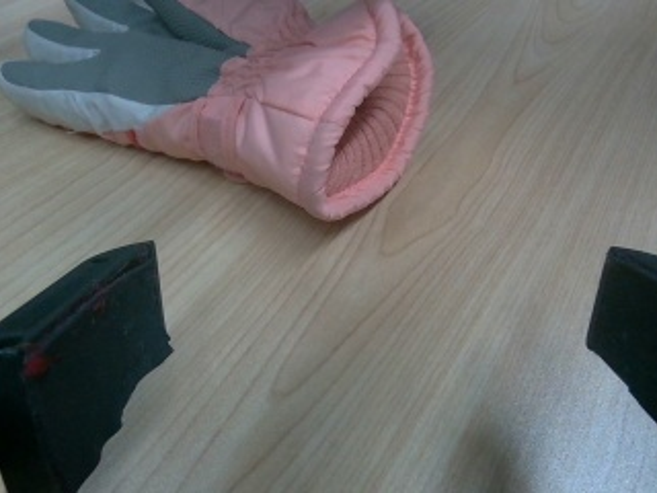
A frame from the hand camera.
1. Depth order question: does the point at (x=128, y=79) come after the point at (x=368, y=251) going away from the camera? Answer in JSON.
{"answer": true}
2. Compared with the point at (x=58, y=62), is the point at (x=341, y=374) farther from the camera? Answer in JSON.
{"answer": false}
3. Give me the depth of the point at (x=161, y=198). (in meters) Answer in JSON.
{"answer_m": 0.177}
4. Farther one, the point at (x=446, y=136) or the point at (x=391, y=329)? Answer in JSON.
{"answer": "point at (x=446, y=136)"}
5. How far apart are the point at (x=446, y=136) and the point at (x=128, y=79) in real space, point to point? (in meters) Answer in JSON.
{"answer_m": 0.136}
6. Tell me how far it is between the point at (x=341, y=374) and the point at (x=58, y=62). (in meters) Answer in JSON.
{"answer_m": 0.194}
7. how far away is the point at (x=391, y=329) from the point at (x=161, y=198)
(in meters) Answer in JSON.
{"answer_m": 0.105}
